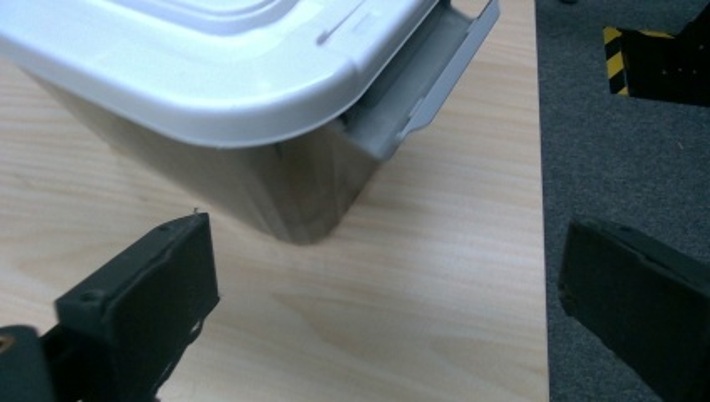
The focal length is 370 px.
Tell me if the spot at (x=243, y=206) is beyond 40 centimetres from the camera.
no
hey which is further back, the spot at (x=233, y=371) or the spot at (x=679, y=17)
Looks like the spot at (x=679, y=17).
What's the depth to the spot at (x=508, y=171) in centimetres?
Depth: 24 centimetres.
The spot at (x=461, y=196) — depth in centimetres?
Close to 23 centimetres.
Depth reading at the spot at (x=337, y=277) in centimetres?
Maybe 20 centimetres.
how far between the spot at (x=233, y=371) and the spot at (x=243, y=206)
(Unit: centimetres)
It's about 8 centimetres.
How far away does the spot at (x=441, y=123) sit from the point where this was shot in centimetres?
Looks like 26 centimetres.
